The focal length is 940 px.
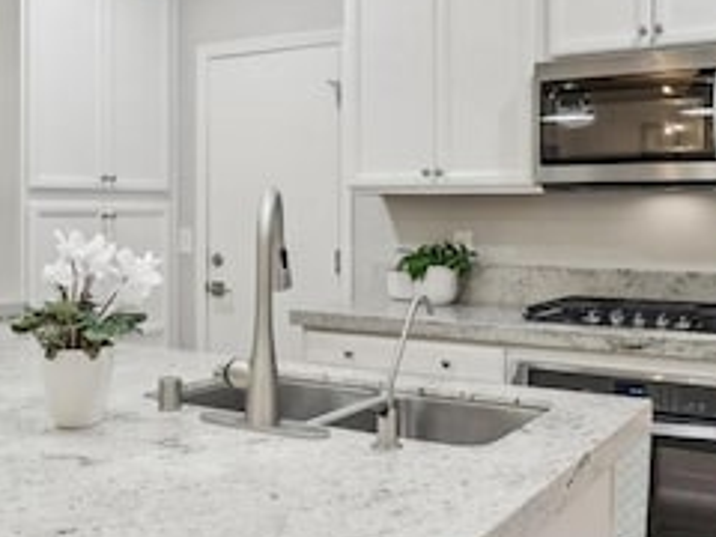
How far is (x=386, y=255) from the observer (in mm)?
4271

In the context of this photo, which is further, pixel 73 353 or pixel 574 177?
pixel 574 177

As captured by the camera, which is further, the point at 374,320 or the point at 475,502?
the point at 374,320

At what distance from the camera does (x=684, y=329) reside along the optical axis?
10.00ft

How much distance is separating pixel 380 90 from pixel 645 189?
1101 mm

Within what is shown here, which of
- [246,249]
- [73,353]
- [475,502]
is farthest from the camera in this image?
[246,249]

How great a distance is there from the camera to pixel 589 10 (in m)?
3.33

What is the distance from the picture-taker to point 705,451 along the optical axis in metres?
2.87

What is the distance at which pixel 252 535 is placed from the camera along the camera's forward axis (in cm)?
108

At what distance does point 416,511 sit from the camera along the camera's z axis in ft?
3.80

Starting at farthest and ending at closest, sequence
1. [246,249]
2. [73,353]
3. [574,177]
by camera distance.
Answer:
[246,249], [574,177], [73,353]

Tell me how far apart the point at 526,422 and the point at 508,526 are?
0.55 metres

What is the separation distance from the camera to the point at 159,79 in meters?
4.71

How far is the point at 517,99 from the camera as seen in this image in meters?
3.51

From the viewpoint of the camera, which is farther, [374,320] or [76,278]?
[374,320]

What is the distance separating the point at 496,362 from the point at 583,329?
1.04ft

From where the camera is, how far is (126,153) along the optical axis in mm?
4525

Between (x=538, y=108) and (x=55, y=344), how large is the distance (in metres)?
2.30

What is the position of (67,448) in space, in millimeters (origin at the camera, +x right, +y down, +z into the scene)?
(-450, 276, 1462)

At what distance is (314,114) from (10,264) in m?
1.53

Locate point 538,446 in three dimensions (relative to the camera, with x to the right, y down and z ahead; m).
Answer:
(0.27, 0.26, 1.45)

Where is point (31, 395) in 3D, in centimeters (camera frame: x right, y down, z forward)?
(-65, 25, 186)

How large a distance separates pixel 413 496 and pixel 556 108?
241 cm
